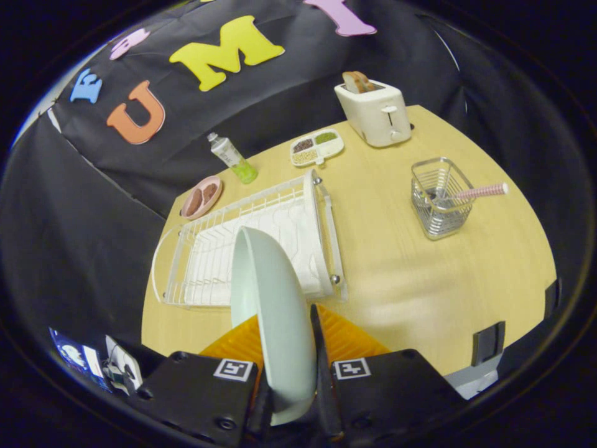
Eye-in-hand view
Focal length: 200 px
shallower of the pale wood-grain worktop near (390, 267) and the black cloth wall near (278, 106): The pale wood-grain worktop.
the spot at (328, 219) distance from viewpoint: 37.6 centimeters.
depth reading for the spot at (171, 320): 43.4 centimeters.
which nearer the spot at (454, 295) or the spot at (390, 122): The spot at (454, 295).
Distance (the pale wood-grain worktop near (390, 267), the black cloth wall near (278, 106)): 68.6 centimeters.
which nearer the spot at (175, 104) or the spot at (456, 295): The spot at (456, 295).
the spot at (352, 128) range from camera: 54.0 centimeters.
